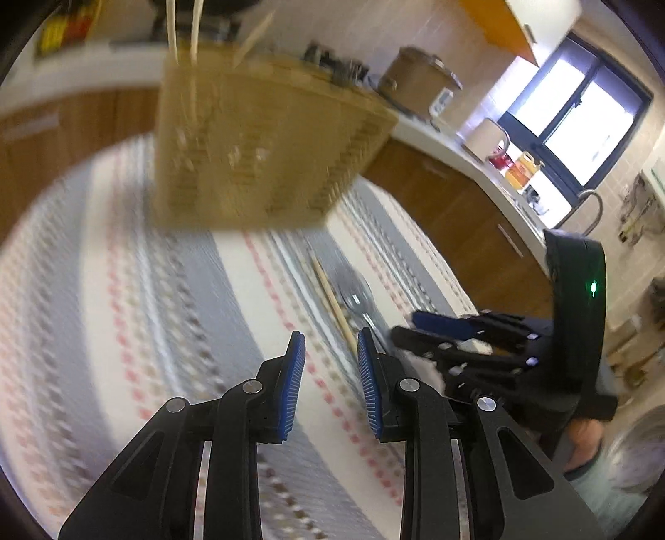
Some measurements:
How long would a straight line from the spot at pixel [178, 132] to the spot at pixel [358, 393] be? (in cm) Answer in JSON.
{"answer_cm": 23.5}
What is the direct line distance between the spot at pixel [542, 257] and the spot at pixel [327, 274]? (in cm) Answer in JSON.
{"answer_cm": 81.3}
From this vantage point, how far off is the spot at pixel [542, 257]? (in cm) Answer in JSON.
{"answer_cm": 64.1}
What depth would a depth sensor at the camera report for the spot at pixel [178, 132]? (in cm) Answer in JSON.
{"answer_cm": 13.1}
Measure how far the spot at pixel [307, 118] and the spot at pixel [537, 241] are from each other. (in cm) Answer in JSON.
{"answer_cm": 85.6}
